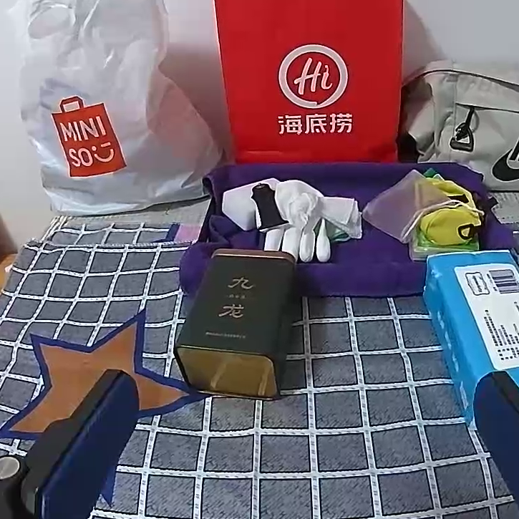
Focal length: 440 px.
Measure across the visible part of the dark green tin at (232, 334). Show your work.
Physical span ≈ 13.1 cm
Opposite edges: (223, 395), (246, 250)
Apparent span = √((246 − 223)² + (395 − 250)²) = 147 px
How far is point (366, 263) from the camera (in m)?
0.424
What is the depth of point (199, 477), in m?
0.292
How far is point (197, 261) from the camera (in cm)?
42.9
